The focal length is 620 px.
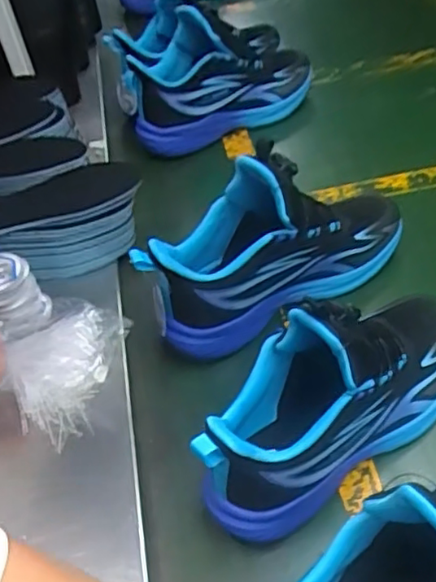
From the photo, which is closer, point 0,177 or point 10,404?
point 10,404

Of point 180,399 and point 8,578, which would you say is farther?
point 180,399

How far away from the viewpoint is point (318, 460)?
1.442ft

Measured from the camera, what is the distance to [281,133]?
2.903 feet

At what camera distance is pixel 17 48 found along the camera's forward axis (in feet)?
2.693

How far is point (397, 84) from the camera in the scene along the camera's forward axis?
2.979 feet

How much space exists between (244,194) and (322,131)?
34.0 cm

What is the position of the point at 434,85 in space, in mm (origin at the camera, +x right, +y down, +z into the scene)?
(316, -299, 906)

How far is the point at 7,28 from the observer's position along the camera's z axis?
2.661ft

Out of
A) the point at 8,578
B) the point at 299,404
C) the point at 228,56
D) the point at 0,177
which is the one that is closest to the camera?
the point at 8,578

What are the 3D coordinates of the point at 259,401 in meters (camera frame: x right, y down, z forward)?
(0.032, 0.087, 0.482)

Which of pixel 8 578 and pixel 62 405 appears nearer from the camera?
pixel 8 578

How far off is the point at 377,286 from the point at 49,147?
0.396 m

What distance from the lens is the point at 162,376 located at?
60.3cm

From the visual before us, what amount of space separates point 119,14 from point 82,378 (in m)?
0.888

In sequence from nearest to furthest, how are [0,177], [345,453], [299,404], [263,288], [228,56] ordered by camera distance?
[345,453], [299,404], [263,288], [0,177], [228,56]

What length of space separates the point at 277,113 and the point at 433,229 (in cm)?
29.2

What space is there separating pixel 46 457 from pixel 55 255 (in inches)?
8.72

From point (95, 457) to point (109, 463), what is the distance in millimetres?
15

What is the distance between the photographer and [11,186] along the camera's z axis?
68.4 cm

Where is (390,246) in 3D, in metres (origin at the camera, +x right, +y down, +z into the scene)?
(0.182, -0.047, 0.647)

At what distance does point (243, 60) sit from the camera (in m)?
0.847

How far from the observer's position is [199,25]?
0.797 meters
